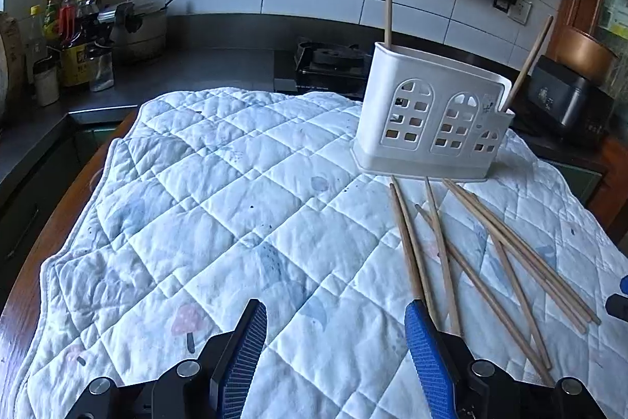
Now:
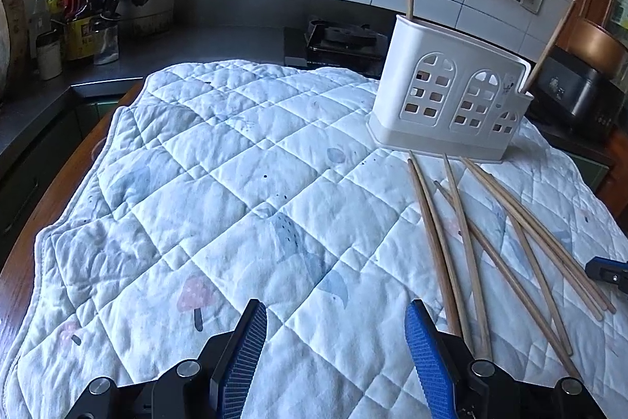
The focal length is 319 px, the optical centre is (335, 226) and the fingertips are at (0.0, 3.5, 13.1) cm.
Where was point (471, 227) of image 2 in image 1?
[449, 249]
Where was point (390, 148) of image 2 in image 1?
[374, 173]
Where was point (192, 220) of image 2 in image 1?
[184, 251]
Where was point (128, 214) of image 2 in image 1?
[125, 245]
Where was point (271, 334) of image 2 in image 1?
[266, 341]
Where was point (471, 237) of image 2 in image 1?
[449, 258]
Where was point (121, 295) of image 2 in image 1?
[121, 320]
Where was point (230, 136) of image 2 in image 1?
[219, 167]
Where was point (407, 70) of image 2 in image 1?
[386, 97]
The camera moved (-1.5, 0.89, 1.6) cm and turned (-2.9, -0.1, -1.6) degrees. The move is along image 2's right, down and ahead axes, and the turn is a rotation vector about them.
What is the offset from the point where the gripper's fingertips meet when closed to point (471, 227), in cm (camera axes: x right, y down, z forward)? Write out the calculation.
In image 1: (449, 249)
Lens distortion: too large to triangulate
Estimated depth ≈ 27.1 cm
Right of the camera ≈ 12.3 cm
Down from the camera ≈ 0.1 cm
From the fingertips = (right, down, depth) - fingertips = (12.3, 0.1, 27.1) - (0.0, 3.5, 13.1) = (12.3, -3.4, 14.0) cm
Would closing now pinch that exact spot? no
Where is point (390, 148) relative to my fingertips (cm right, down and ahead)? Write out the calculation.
In image 1: (374, 173)
Lens distortion: too large to triangulate
Estimated depth ≈ 34.5 cm
Right of the camera ≈ 6.2 cm
Down from the camera ≈ -8.7 cm
From the fingertips = (right, down, depth) - fingertips = (6.2, -8.7, 34.5) - (0.0, 3.5, 13.1) = (6.2, -12.2, 21.4) cm
Would closing now pinch that exact spot? no
